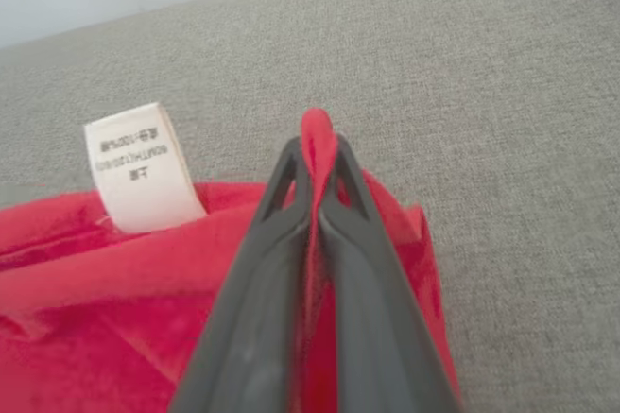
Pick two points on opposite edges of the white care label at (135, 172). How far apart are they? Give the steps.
True size ≈ 2.6 cm
Opposite edges: (95, 188), (184, 155)
Size in pixels = sqrt((184 - 95)^2 + (188 - 155)^2) = 95 px
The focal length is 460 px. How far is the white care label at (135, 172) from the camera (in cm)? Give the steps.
Depth = focal length * true size / size in pixels = 460 * 2.6 / 95 = 12.6 cm
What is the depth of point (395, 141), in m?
0.188
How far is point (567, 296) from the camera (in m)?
0.133
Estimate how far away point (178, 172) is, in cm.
12.2
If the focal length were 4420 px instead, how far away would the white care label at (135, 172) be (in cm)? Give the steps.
Depth = focal length * true size / size in pixels = 4420 * 2.6 / 95 = 121.0 cm
